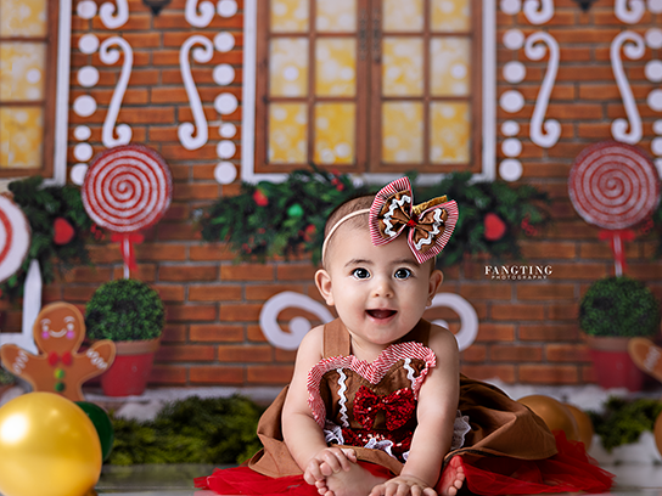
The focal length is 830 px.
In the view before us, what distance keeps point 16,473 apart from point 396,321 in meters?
0.84

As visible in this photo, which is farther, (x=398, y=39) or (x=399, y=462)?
(x=398, y=39)

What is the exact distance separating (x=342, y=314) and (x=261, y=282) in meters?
1.62

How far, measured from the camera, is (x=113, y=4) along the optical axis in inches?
141

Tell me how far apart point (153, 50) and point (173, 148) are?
1.43 ft

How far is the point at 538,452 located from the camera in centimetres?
195

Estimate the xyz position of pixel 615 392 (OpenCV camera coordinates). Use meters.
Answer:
(1.14, 0.58, 3.28)

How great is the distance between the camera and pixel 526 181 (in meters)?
3.46

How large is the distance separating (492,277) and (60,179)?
1844mm

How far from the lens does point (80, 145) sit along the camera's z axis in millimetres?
3534

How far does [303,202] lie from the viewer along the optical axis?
11.2 feet

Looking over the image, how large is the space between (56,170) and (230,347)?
3.39 ft

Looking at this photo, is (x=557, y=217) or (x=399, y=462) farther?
(x=557, y=217)

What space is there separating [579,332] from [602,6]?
1397mm

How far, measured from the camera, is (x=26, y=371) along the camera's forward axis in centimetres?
338

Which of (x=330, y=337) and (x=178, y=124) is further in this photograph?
(x=178, y=124)

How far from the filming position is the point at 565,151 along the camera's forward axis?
3.46 meters

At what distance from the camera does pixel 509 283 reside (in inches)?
135

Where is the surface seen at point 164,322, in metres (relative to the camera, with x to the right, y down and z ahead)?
(-0.68, 0.31, 3.48)

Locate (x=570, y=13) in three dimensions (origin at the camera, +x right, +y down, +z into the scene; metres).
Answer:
(1.02, -1.00, 3.48)

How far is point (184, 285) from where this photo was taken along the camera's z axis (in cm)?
352
